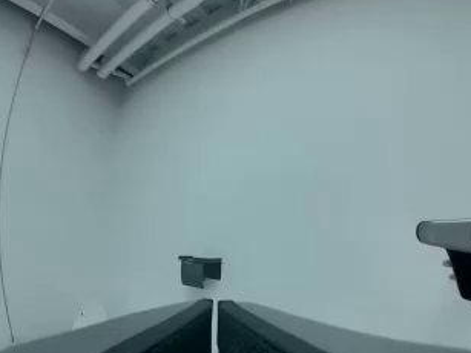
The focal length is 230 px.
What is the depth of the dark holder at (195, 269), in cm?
102.0
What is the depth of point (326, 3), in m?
1.004
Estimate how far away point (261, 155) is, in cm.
103.4
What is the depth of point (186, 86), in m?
1.529
